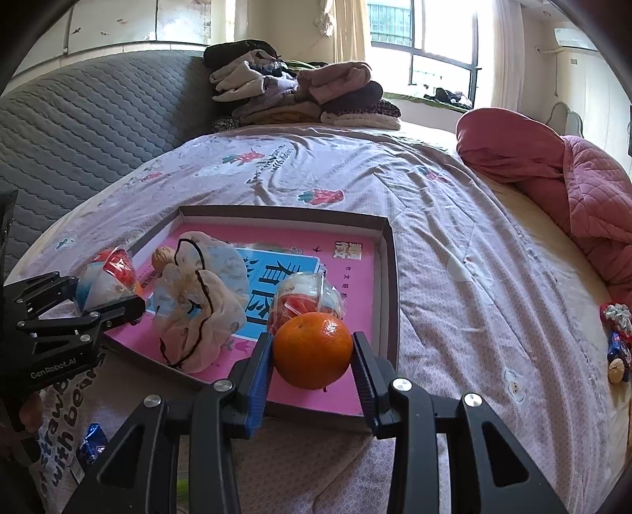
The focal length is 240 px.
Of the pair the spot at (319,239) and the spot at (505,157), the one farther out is the spot at (505,157).
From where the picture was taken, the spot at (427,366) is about 6.4 inches away.
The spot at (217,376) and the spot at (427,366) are 6.2 inches apart.
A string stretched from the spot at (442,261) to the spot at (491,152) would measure 21.9 inches.
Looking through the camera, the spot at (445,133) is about 43.2 inches away.
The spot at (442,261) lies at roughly 10.1 inches from the camera.
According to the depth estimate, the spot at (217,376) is 6.2 inches from the camera.
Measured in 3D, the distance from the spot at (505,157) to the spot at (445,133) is 33.3 inches.
